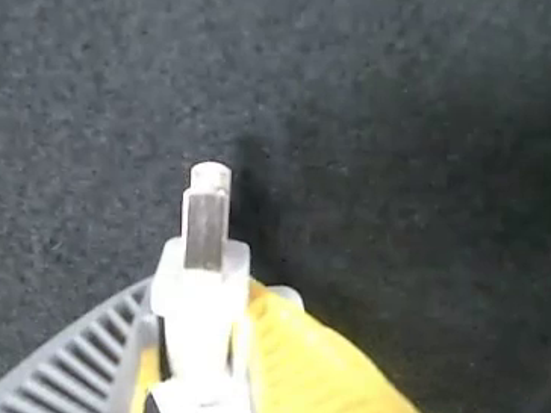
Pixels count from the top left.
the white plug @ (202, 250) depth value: 110 millimeters
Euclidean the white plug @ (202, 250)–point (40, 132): 38 millimeters
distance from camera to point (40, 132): 120 millimeters
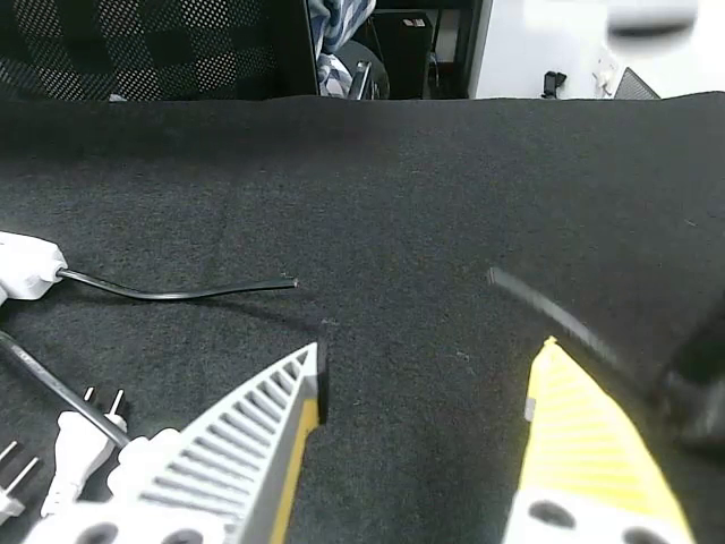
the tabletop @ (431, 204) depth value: 318 millimeters
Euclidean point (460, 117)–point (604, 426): 328 millimeters
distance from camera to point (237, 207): 313 millimeters
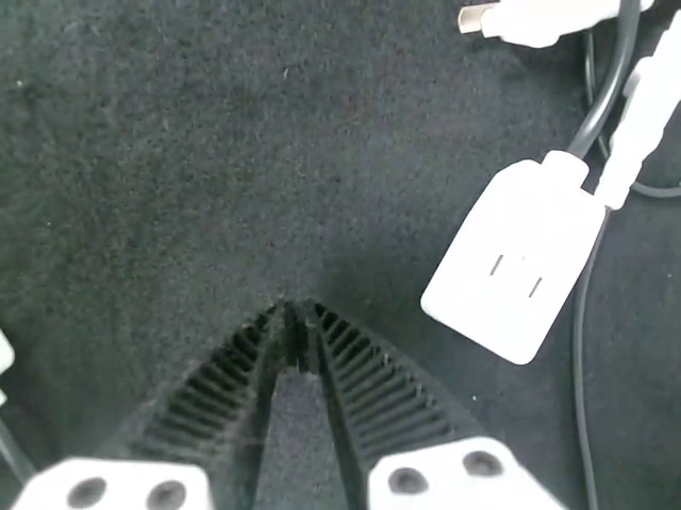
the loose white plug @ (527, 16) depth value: 127 millimeters
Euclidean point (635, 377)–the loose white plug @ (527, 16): 111 millimeters
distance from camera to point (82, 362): 144 millimeters
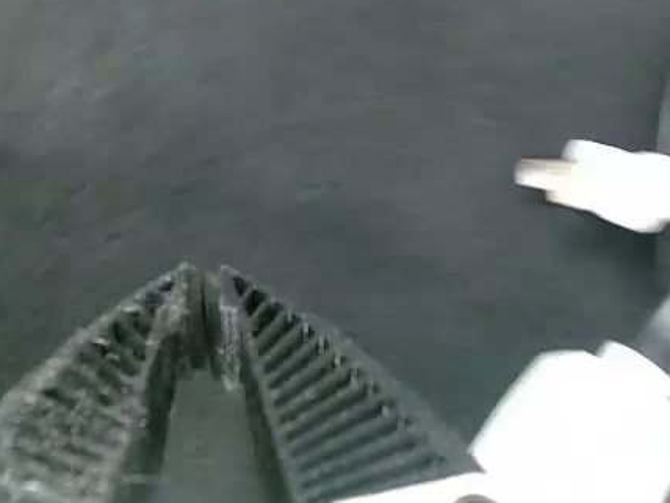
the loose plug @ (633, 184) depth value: 165 millimeters
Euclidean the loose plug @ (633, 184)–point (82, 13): 132 millimeters
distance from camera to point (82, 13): 161 millimeters
